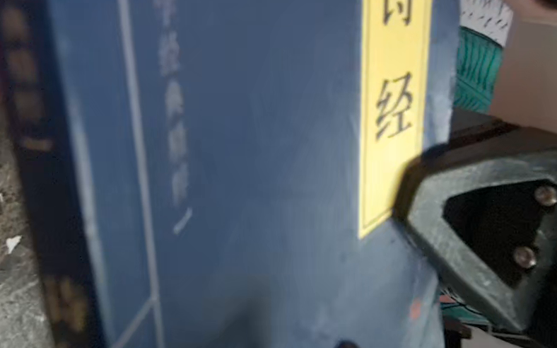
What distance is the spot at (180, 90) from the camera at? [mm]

65 mm

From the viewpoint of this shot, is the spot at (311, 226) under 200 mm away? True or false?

true

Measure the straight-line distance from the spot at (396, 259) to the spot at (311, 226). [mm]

57 mm

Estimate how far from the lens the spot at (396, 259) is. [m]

0.154 m

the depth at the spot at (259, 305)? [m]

0.095 m

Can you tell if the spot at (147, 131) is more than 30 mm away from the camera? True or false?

true

